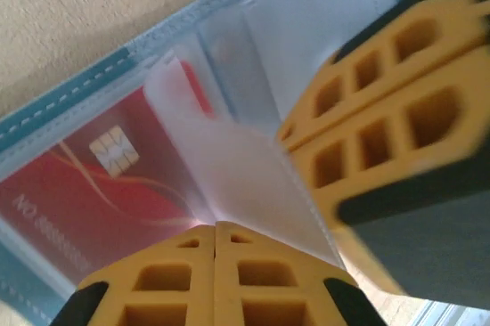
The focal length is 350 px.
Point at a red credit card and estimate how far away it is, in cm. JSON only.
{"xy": [111, 190], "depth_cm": 8.5}
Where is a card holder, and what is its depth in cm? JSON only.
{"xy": [248, 44], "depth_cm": 9.9}
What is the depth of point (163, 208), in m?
0.094
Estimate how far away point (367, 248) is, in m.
0.067
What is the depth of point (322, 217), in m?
0.071
